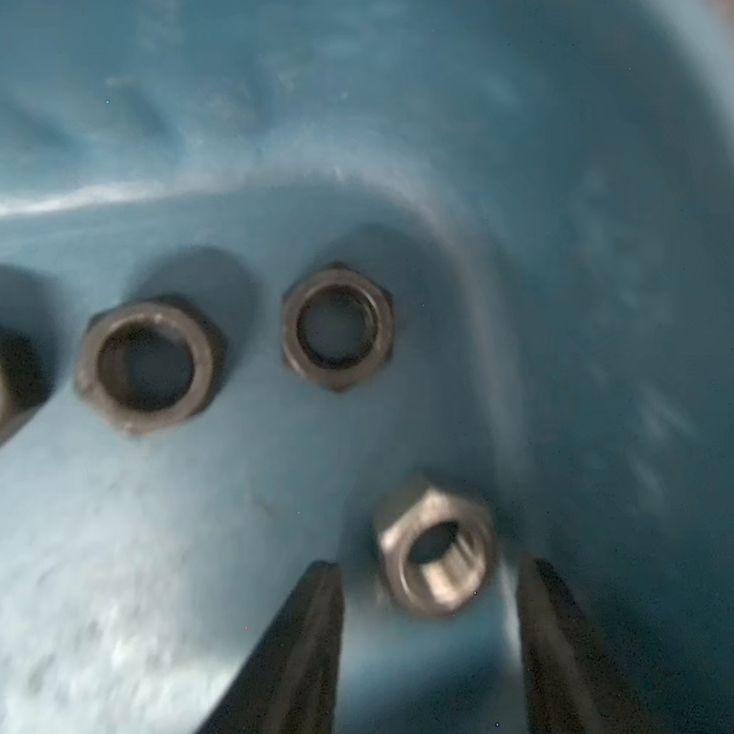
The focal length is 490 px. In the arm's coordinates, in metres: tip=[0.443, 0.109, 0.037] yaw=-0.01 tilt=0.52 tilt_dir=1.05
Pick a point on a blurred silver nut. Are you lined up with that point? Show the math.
Blurred silver nut: at (435, 554)
Where the gripper would land: (424, 562)
Error right in the image ≈ 0.003 m
Error up in the image ≈ 0.000 m
Image right, in the arm's axes = (cos(yaw), sin(yaw)) = (cos(-0.01), sin(-0.01)) = (1.000, -0.010)
Image up, in the arm's axes = (-sin(yaw), cos(yaw)) = (0.010, 1.000)
Move = error right × image right + error up × image up = 0.003 × (1.000, -0.010) + 0.000 × (0.010, 1.000) = (0.003, 0.000) m
Target = tip + move = (0.443, 0.109) + (0.003, 0.000) = (0.446, 0.109) m
Length of the move = √(0.003² + 0.000²) = 0.003 m
Lined up (within 0.02 m)? 0.003 < 0.02, so yes
